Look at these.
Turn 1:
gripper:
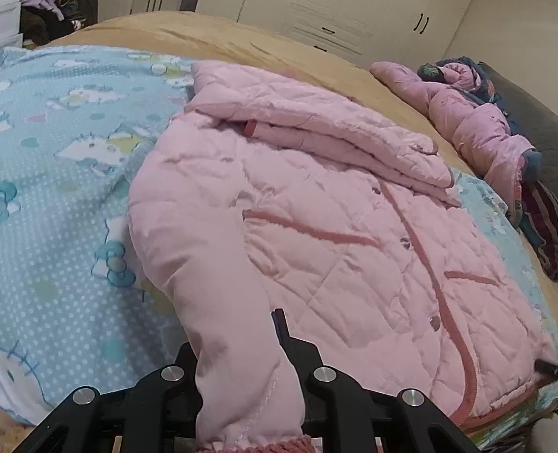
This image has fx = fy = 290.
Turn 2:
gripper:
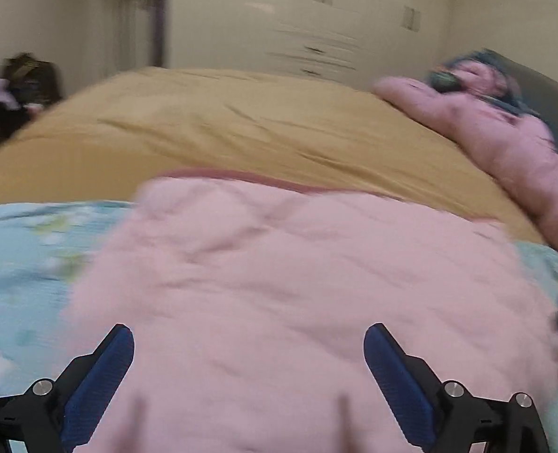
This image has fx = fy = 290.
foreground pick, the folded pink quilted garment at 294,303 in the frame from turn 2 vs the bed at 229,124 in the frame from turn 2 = The folded pink quilted garment
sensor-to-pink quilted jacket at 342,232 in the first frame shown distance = 24.8 cm
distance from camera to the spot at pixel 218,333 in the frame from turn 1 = 7.8 cm
